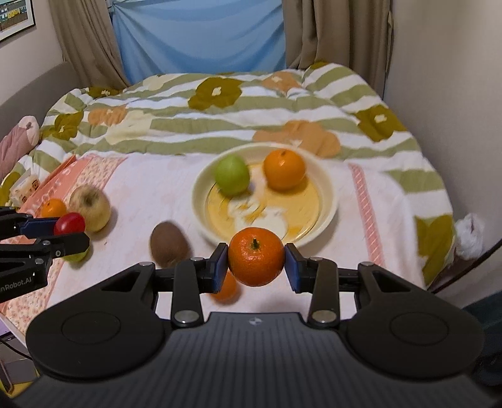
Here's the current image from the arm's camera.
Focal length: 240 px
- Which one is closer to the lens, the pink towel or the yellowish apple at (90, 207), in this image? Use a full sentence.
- In the comparison between the pink towel and the yellowish apple at (90, 207), the closer to the camera is the yellowish apple.
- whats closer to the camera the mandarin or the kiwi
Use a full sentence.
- For the mandarin versus the kiwi, closer to the camera is the mandarin.
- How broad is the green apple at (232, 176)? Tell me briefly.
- Width-wise, the green apple at (232, 176) comes in at 0.050 meters.
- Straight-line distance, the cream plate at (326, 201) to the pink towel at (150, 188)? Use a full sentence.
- The straight-line distance between the cream plate and the pink towel is 0.281 meters.
